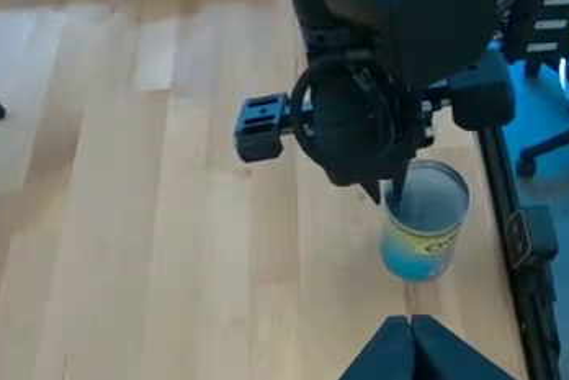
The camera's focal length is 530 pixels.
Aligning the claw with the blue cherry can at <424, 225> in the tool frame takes 2 inches right and 3 inches down.
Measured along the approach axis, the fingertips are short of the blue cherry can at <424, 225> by 12 inches.
